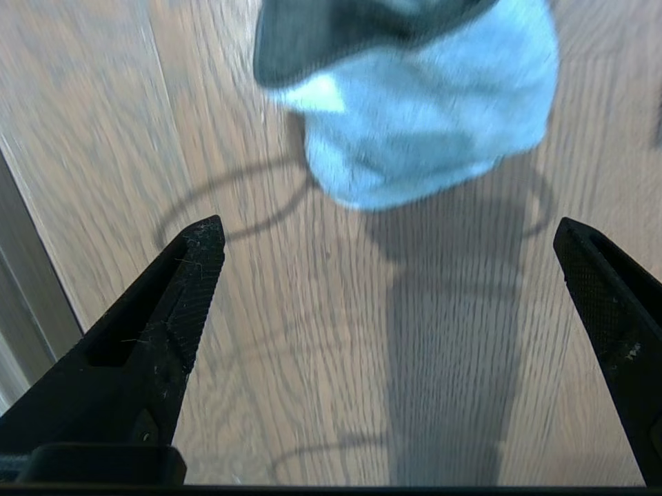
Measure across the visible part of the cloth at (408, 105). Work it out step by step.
Real size: about 12.6 cm
Edges: (283, 105), (550, 105)
Size in the image = 550 - 283 = 267 px
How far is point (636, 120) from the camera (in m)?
0.255
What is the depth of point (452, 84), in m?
0.191
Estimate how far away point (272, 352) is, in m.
0.353
